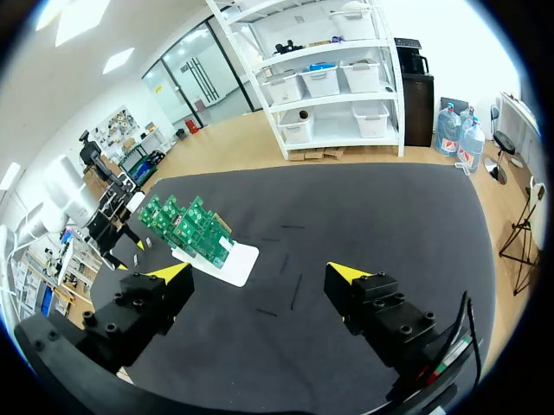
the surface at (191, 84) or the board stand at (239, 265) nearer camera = the board stand at (239, 265)
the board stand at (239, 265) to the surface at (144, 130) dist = 5.06m
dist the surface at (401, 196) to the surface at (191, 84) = 4.41m
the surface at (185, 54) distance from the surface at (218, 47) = 0.91m
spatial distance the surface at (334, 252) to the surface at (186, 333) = 0.30m
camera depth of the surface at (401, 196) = 0.27m
